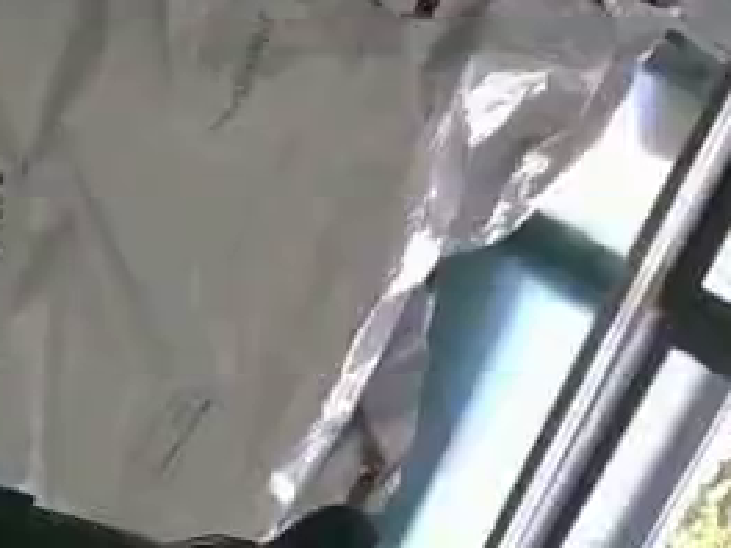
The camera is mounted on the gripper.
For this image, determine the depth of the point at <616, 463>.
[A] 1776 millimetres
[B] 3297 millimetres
[B] 3297 millimetres
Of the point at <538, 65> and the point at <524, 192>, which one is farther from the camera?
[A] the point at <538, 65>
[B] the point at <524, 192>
[B] the point at <524, 192>
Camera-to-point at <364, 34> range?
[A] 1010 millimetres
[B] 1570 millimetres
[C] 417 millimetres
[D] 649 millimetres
[C] 417 millimetres
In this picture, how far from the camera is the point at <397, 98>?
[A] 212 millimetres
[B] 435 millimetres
[B] 435 millimetres
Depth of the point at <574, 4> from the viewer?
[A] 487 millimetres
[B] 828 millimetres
[A] 487 millimetres
